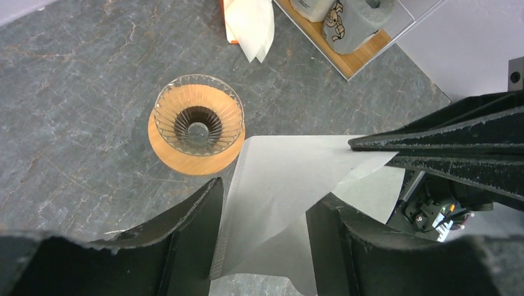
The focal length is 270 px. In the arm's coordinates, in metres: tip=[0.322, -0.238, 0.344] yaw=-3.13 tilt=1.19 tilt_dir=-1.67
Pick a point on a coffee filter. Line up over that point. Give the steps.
Coffee filter: pixel (290, 179)
Going straight down, the gripper lands at: (263, 181)
Error right in the image: about 0.011 m
Error up in the image: about 0.000 m
Image right, in the arm's axes = (cos(yaw), sin(yaw)) = (cos(-3.13), sin(-3.13)) = (-1.000, -0.012)
Image up, in the arm's axes = (-sin(yaw), cos(yaw)) = (0.012, -1.000)
Move = error right * image right + error up * image up = 0.011 * (-1.000, -0.012) + 0.000 * (0.012, -1.000) = (-0.011, 0.000) m
Goal = tip + move = (0.322, -0.238) + (-0.011, 0.000) = (0.311, -0.238) m
Length of the move = sqrt((-0.011)^2 + 0.000^2) = 0.011 m
Already lined up (within 0.02 m)? 0.011 < 0.02, so yes
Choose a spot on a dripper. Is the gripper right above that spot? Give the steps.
Dripper: pixel (198, 123)
Going straight down, the gripper lands at: (263, 181)
Error right in the image: about -0.039 m
Error up in the image: about 0.105 m
Image right, in the arm's axes = (cos(yaw), sin(yaw)) = (cos(-3.13), sin(-3.13)) = (-1.000, -0.012)
Image up, in the arm's axes = (-sin(yaw), cos(yaw)) = (0.012, -1.000)
Move = error right * image right + error up * image up = -0.039 * (-1.000, -0.012) + 0.105 * (0.012, -1.000) = (0.040, -0.105) m
Goal = tip + move = (0.322, -0.238) + (0.040, -0.105) = (0.362, -0.343) m
Length of the move = sqrt(0.040^2 + (-0.105)^2) = 0.112 m
Lined up (within 0.02 m)? 0.112 >= 0.02, so no
